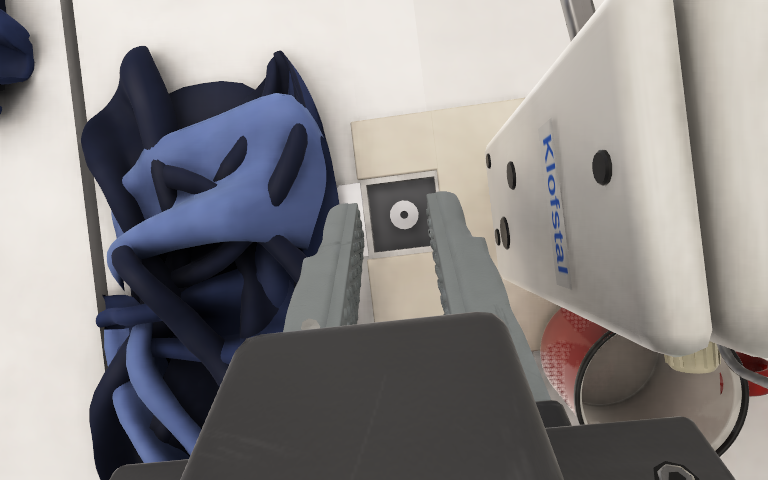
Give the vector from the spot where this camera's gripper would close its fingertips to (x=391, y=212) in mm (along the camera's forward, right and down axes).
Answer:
(158, 2, -12)

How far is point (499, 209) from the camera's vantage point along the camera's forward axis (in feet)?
0.729

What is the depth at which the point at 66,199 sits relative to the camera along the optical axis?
0.342 metres

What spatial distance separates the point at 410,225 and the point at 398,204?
0.058ft

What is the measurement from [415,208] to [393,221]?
19 millimetres

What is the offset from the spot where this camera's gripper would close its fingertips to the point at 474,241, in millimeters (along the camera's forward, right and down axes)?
(-42, 22, 9)

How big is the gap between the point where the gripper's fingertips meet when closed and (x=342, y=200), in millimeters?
162

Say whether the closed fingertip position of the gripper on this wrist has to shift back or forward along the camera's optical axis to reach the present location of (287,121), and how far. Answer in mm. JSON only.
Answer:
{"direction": "forward", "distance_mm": 108}

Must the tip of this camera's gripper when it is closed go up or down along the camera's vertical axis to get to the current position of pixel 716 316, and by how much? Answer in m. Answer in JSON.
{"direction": "down", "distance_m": 0.024}

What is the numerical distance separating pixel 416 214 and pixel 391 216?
0.060 ft

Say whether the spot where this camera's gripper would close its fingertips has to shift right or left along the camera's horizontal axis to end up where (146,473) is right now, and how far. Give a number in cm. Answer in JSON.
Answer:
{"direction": "left", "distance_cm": 3.7}

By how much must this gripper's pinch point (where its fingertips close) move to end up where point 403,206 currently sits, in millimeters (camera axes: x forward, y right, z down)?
(158, 10, -16)

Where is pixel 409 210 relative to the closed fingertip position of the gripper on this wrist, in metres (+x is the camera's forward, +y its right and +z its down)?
(0.157, 0.015, -0.013)

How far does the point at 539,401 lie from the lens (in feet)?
0.246

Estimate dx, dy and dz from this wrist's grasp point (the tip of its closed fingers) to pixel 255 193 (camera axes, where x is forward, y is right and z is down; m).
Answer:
(0.087, -0.078, -0.018)

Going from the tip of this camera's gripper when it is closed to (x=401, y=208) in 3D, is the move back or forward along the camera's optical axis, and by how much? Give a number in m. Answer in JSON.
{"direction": "forward", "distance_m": 0.158}

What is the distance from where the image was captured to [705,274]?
86 millimetres

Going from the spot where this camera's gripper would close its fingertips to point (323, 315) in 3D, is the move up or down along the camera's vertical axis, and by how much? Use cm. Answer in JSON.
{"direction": "down", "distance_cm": 2.6}

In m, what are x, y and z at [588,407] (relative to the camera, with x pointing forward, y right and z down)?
(0.309, 0.142, 0.116)

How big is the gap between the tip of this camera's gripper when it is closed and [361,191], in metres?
0.162
